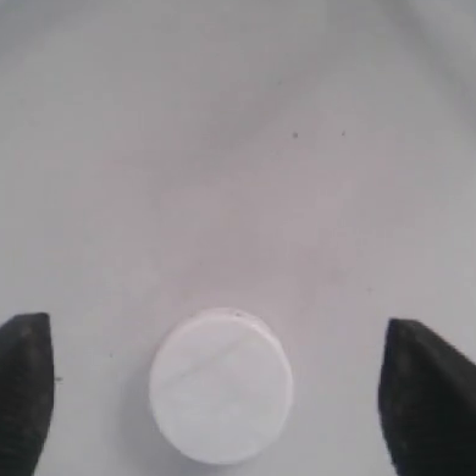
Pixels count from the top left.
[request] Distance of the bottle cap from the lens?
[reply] 6.3 inches.
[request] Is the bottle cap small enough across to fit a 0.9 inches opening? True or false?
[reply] False.
